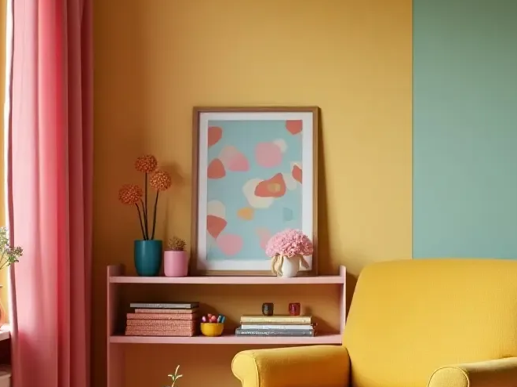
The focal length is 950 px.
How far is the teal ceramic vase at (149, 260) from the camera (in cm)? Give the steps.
Endpoints: (148, 239), (148, 276)
Real span ≈ 15.0 cm
Apparent span = 276 - 239 = 37 px
Depth = focal length × real span / apparent span = 950 × 15.0 / 37 = 385.1 cm
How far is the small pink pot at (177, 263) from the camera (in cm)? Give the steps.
Endpoints: (176, 250), (176, 277)
Real span ≈ 10.9 cm
Apparent span = 277 - 250 = 27 px
Depth = focal length × real span / apparent span = 950 × 10.9 / 27 = 383.5 cm
